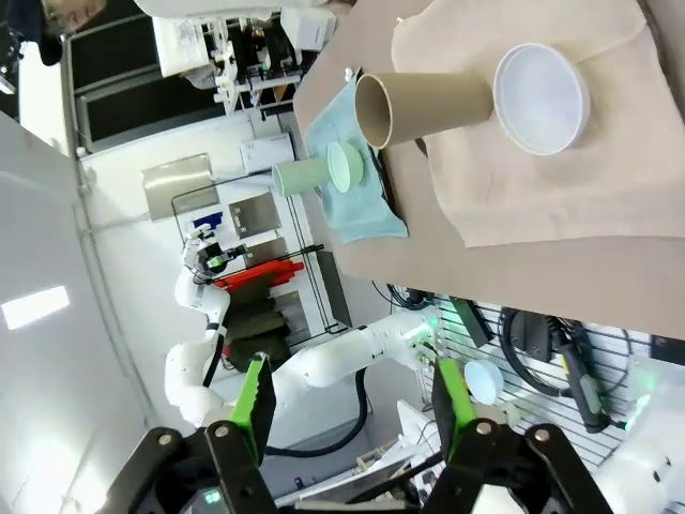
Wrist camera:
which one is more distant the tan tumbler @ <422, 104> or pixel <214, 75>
Pixel <214, 75> is farther.
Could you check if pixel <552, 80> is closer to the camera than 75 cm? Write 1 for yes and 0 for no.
1
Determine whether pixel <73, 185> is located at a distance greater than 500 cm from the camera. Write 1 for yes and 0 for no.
0
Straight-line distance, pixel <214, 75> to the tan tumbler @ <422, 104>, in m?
Looks like 3.575 m.
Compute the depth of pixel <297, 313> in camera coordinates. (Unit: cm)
It's 472.0 cm away.
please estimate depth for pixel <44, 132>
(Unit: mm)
Around 3203 mm.
